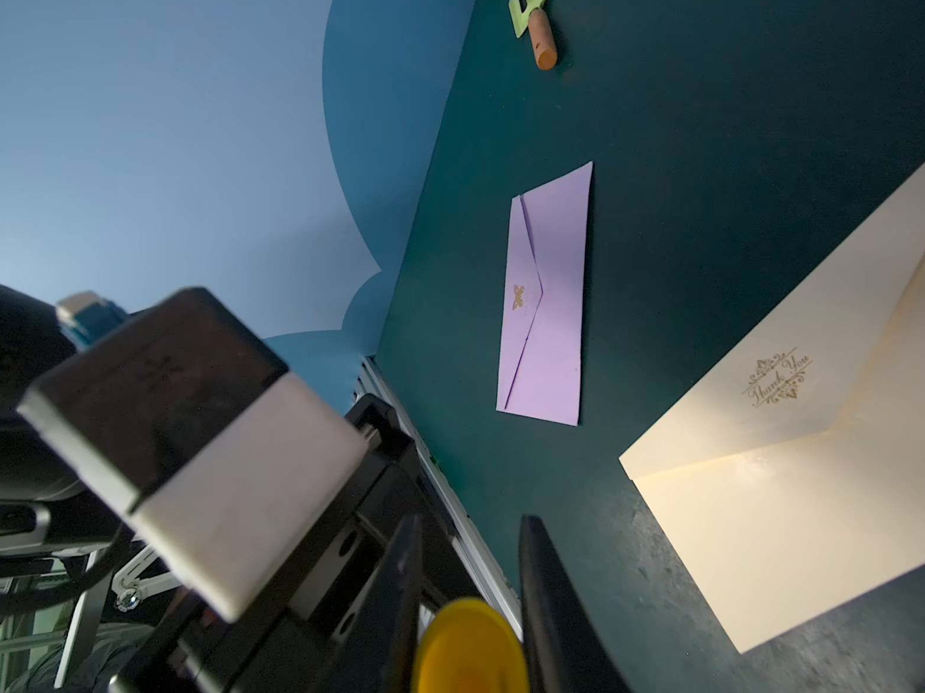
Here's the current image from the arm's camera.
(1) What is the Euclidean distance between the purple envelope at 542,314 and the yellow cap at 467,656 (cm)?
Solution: ~32 cm
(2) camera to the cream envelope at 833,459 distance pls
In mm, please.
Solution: ~194 mm
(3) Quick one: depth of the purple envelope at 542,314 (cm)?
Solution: ~38 cm
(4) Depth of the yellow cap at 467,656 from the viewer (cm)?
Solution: ~8 cm
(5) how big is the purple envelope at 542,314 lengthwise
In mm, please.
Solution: ~219 mm
